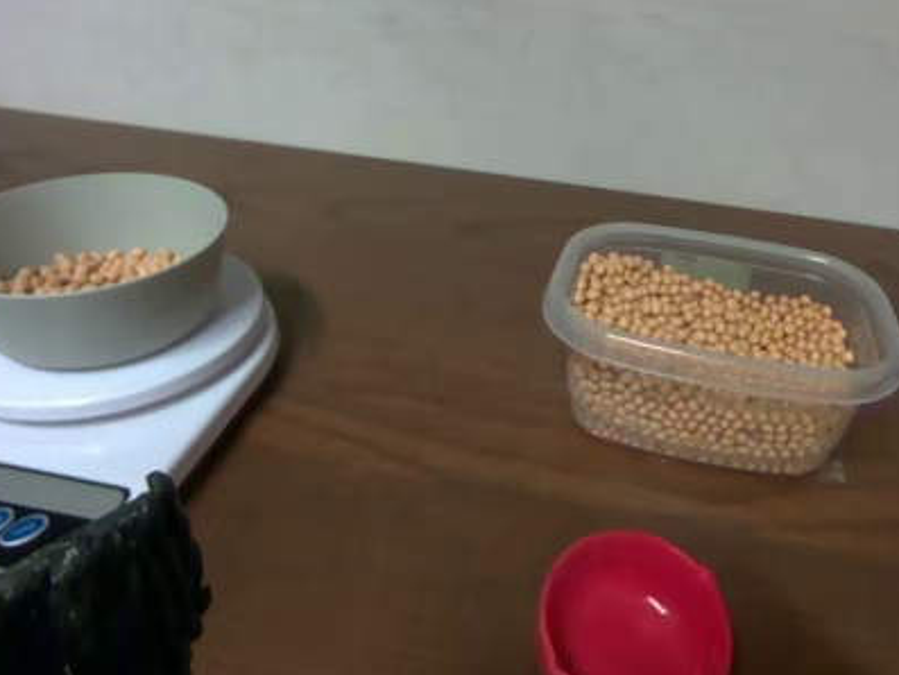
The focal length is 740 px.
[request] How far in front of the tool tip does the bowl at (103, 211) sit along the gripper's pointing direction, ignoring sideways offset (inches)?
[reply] Approx. 11.2 inches.
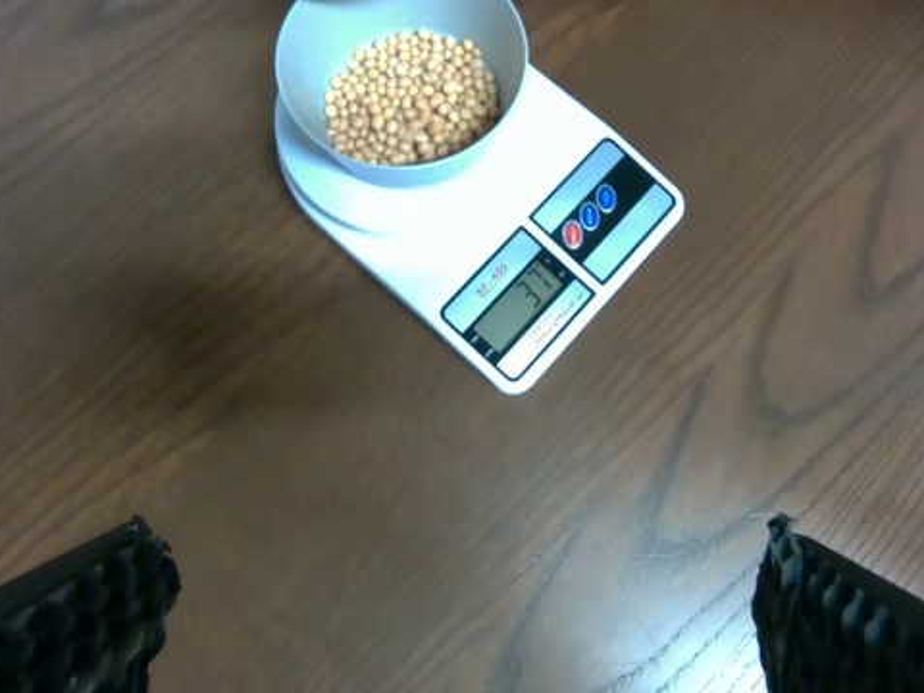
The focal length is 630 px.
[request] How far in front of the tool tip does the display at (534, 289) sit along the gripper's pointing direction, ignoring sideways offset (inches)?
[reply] Approx. 9.8 inches.
